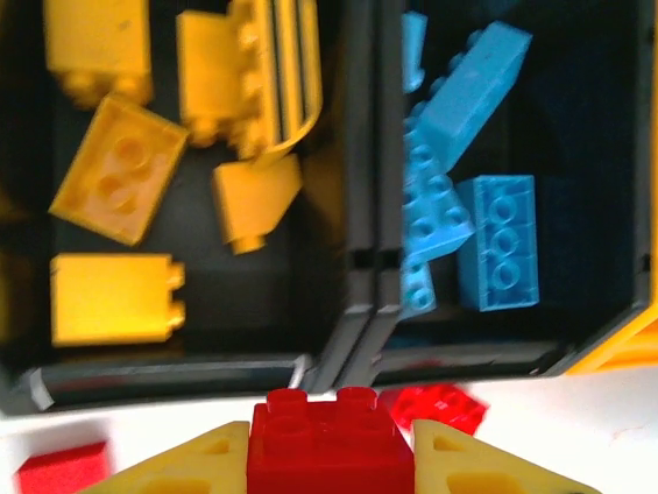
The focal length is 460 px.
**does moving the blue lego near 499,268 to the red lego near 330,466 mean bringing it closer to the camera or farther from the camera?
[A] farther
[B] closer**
B

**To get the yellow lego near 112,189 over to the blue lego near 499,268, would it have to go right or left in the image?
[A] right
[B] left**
A

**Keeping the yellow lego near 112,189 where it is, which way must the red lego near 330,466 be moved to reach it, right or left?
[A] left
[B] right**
A

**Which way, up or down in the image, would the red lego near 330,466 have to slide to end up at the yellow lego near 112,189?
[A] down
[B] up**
B

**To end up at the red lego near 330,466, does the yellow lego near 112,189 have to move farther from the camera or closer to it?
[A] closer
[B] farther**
A

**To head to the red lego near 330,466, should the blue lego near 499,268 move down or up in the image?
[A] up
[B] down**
B

